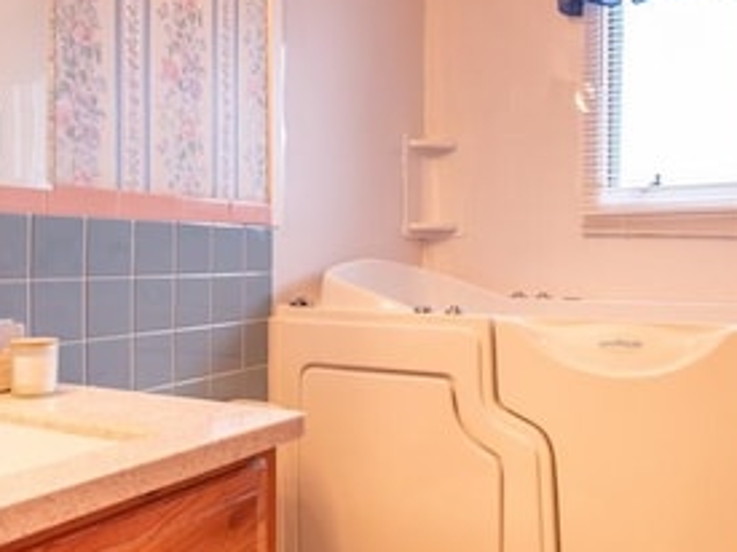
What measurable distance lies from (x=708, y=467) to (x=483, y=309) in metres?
1.20

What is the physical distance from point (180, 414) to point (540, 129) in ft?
6.60

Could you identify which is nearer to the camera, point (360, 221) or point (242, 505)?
point (242, 505)

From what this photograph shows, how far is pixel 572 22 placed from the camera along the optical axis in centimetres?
268

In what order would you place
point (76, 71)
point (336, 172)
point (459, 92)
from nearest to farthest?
point (76, 71) → point (336, 172) → point (459, 92)

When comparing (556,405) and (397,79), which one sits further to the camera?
(397,79)

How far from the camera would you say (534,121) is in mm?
2752

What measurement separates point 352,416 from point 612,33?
163 cm

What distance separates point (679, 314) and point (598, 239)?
406 millimetres

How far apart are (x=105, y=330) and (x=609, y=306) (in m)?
1.64

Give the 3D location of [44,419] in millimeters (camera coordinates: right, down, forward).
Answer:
(-435, 194, 1083)

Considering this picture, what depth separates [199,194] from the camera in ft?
5.92

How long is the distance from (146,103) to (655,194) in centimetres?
169

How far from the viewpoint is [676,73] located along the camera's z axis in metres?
2.53

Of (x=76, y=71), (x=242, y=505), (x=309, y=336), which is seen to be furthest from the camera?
(x=309, y=336)

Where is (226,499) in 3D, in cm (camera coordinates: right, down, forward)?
(-17, 27, 97)

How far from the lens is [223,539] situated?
37.8 inches

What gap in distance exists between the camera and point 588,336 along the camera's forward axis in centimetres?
167

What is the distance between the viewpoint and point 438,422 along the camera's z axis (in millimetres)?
1786

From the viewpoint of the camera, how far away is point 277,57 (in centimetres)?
206

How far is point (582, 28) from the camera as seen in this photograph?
267cm

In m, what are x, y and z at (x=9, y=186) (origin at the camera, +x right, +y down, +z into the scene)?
(-0.61, -0.15, 1.37)

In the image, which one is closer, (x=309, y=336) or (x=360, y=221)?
(x=309, y=336)
